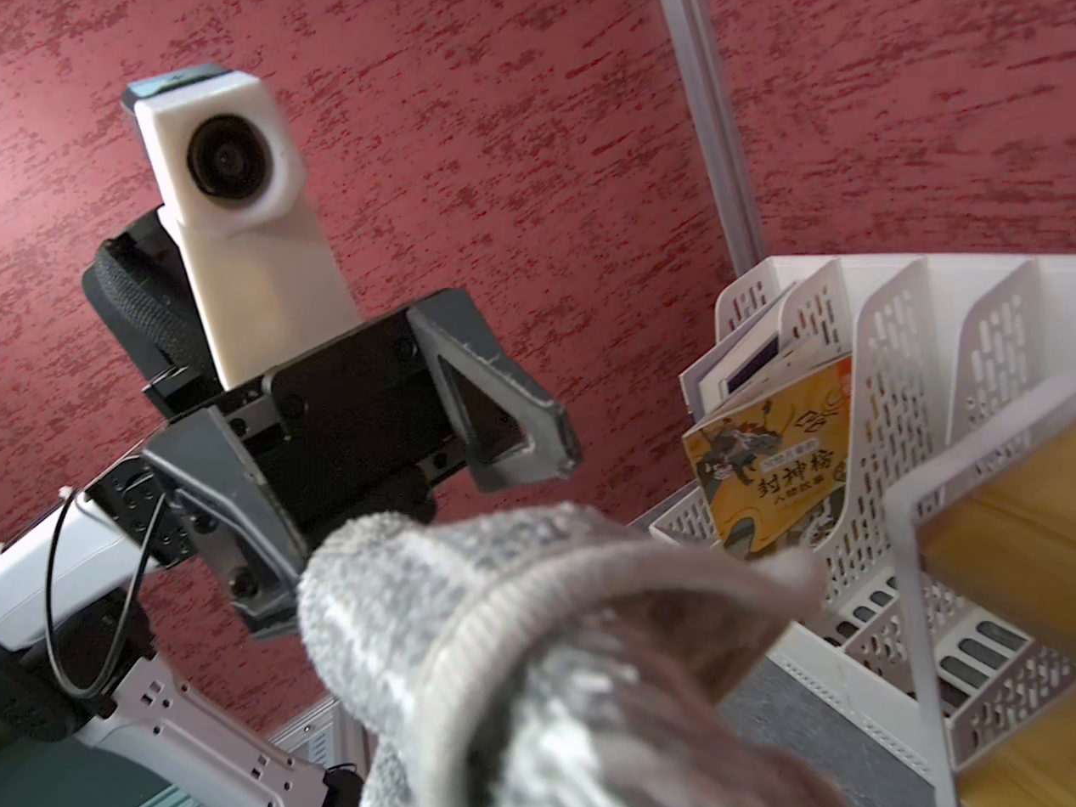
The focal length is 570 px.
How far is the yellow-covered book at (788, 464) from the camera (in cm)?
52.5
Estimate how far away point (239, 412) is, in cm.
17.3
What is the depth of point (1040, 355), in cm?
43.2
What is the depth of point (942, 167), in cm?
52.7
